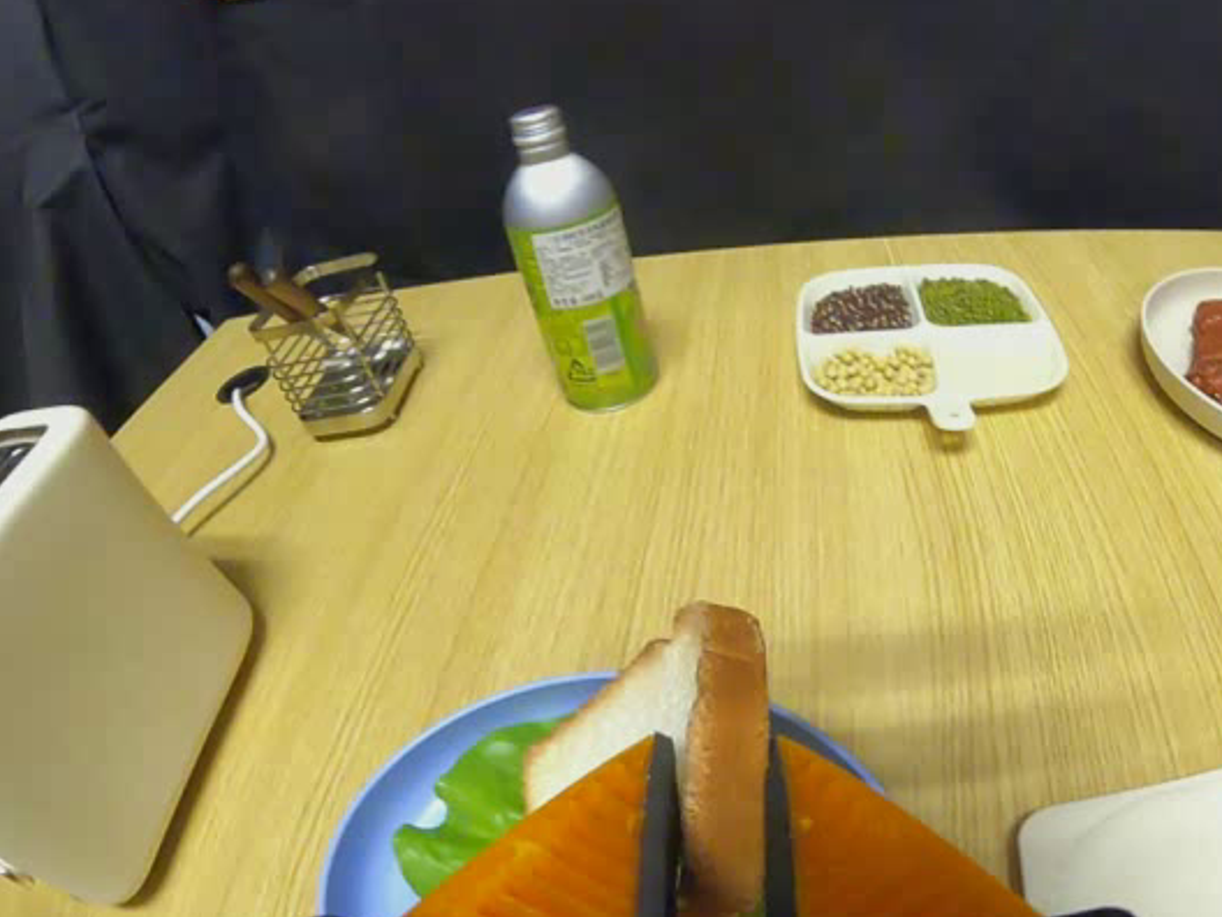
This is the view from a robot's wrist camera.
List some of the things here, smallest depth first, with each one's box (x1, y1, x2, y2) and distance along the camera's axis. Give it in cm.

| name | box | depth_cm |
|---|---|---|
| green bottle | [502, 104, 655, 412] | 38.5 |
| white divided tray | [794, 264, 1067, 431] | 43.0 |
| metal wire basket | [250, 252, 421, 438] | 47.5 |

